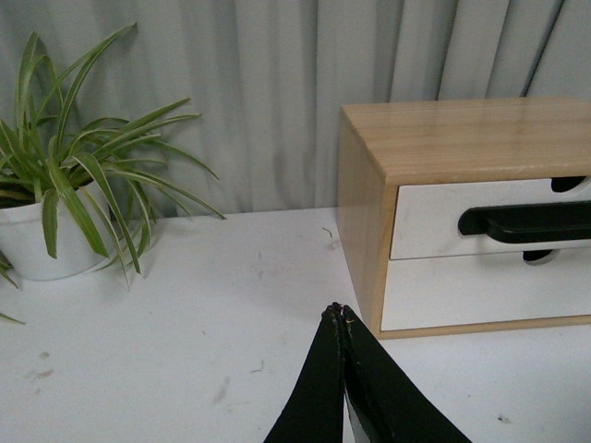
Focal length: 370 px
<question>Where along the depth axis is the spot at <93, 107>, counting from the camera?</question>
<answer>approx. 56.2cm</answer>
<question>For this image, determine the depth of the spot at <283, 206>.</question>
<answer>approx. 68.8cm</answer>
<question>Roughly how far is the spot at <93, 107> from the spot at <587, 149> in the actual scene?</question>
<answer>approx. 63.5cm</answer>
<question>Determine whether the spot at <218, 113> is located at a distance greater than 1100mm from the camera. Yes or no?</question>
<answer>no</answer>
